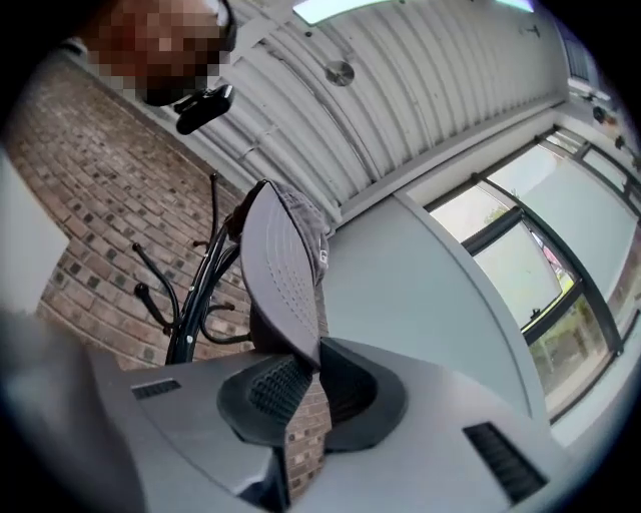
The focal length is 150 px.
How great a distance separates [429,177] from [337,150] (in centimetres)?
98.0

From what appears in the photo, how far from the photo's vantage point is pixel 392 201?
1.427m

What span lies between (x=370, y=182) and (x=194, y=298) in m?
1.817

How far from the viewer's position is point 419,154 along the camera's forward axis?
131.9cm

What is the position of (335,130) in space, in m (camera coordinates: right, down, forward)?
(0.150, -1.178, 1.142)

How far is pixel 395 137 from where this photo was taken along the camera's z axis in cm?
119.7

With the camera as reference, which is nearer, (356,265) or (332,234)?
(356,265)

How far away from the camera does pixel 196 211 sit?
682 mm

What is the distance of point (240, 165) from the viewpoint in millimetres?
974

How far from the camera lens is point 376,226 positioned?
1.400 m

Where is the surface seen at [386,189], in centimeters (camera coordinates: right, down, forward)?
(70.4, -72.2, 142.6)

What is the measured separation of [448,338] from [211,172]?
6.215ft

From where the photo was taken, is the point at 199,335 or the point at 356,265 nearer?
the point at 199,335

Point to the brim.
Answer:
(278,277)

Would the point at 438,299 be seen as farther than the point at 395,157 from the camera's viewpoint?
No

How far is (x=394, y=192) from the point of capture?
4.766 feet

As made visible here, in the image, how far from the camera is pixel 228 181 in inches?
41.03

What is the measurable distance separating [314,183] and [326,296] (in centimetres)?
114.7
